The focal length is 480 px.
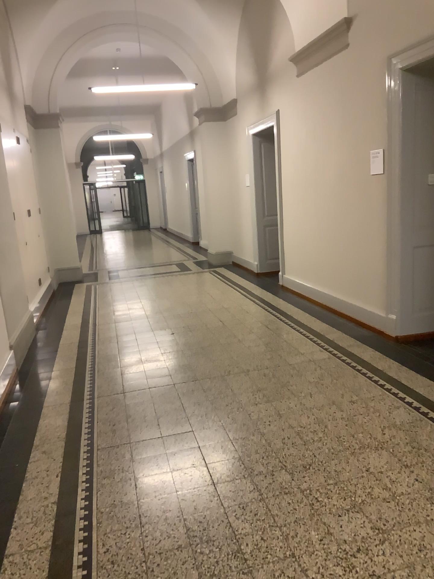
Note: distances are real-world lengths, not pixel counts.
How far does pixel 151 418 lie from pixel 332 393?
1.30 m

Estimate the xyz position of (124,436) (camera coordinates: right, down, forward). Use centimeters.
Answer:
(-58, 97, 306)

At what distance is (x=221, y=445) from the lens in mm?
2885

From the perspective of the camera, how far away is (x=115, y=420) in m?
3.29

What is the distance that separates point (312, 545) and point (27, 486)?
1546 mm

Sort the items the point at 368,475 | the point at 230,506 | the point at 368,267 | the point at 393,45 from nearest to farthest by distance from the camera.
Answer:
1. the point at 230,506
2. the point at 368,475
3. the point at 393,45
4. the point at 368,267

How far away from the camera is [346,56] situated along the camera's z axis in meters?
4.73

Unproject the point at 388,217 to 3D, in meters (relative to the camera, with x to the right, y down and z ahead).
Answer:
(1.53, -0.58, 4.27)

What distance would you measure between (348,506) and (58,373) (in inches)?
111

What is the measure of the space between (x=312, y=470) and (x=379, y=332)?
245cm

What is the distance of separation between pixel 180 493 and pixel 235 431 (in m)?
0.66

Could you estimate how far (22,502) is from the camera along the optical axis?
2.48 meters

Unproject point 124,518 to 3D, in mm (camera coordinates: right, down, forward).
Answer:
(-438, 1122, 2303)

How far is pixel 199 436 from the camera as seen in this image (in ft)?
9.86

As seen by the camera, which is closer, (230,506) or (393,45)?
(230,506)

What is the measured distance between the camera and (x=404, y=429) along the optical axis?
9.57 ft

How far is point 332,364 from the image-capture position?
158 inches

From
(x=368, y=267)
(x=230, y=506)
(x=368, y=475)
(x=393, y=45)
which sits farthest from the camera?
(x=368, y=267)

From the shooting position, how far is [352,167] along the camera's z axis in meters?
4.82

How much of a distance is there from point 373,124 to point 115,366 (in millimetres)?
3222

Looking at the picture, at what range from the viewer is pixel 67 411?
137 inches
